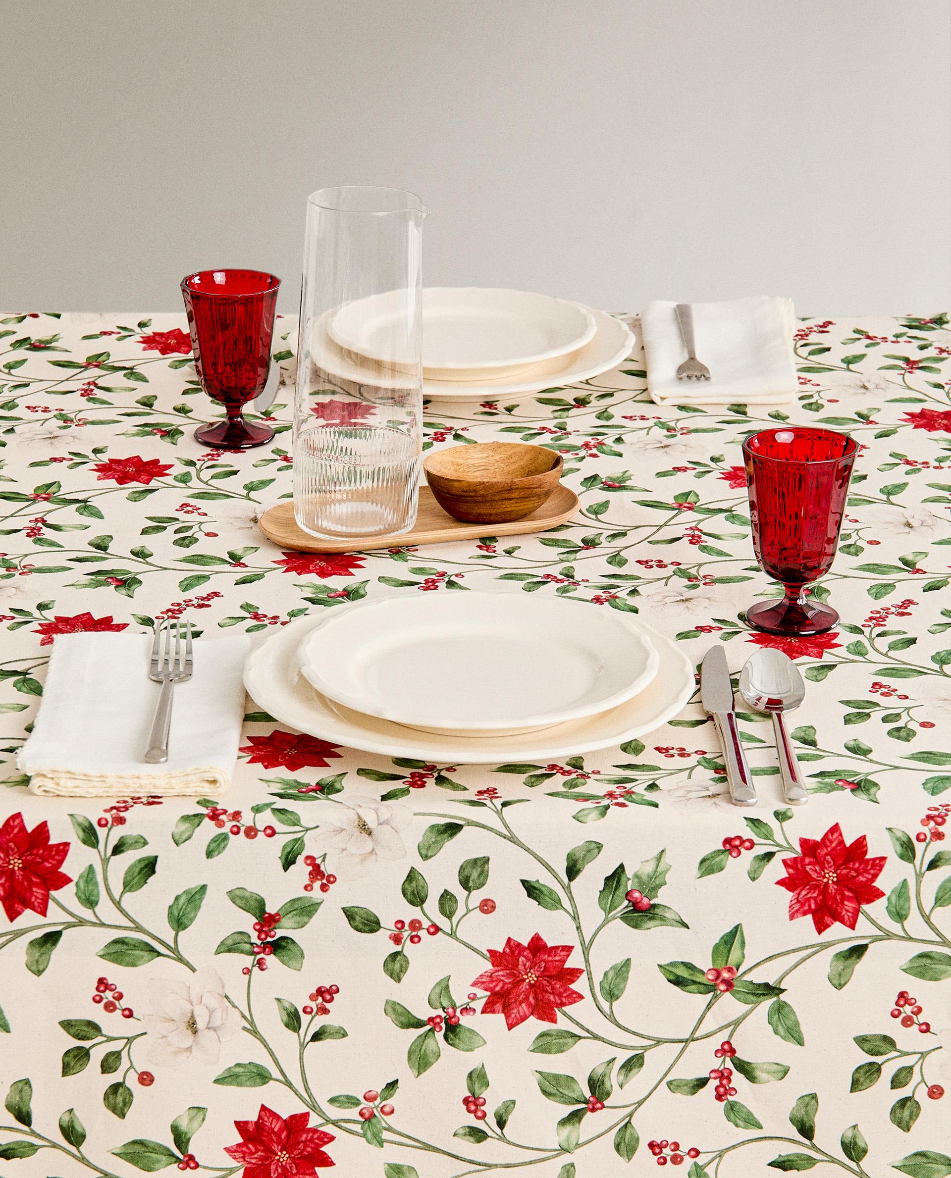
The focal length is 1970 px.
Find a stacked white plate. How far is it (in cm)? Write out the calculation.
Pixel: (470, 676)
Edges: (244, 676), (693, 680)
Apparent size = √((693 − 244)² + (680 − 676)²) = 449 px
Physical size ≈ 28.6 cm
Distance from the camera = focal length × physical size ÷ apparent size = 1970 × 28.6 ÷ 449 = 125.5 cm
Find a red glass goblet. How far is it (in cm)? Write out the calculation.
Pixel: (797, 520)
Edges: (792, 635), (802, 426)
Apparent size = √((802 − 792)² + (635 − 426)²) = 209 px
Physical size ≈ 14.4 cm
Distance from the camera = focal length × physical size ÷ apparent size = 1970 × 14.4 ÷ 209 = 135.7 cm
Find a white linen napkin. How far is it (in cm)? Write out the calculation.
Pixel: (123, 716)
Edges: (31, 735), (243, 704)
Apparent size = √((243 − 31)² + (735 − 704)²) = 214 px
Physical size ≈ 13.2 cm
Distance from the camera = focal length × physical size ÷ apparent size = 1970 × 13.2 ÷ 214 = 121.5 cm
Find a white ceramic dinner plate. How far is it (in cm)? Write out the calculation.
Pixel: (403, 741)
Edges: (251, 695), (672, 716)
Apparent size = √((672 − 251)² + (716 − 695)²) = 422 px
Physical size ≈ 25.9 cm
Distance from the camera = focal length × physical size ÷ apparent size = 1970 × 25.9 ÷ 422 = 120.9 cm
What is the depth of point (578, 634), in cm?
130.6
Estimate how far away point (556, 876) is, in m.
1.152
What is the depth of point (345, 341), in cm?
140.1
